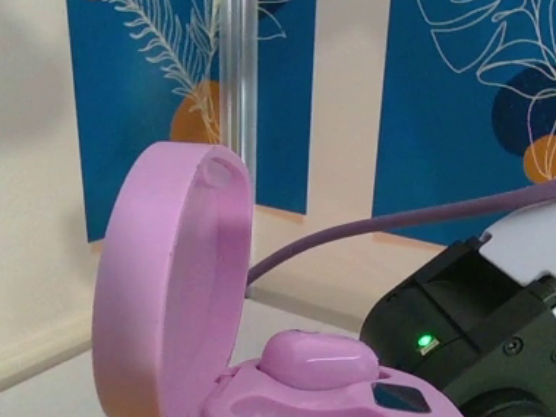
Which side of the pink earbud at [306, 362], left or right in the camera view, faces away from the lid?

Right.

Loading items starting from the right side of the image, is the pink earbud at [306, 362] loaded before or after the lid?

Before.

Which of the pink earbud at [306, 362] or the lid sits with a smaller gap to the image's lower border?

The pink earbud.

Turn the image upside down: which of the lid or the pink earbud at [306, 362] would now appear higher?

The pink earbud.

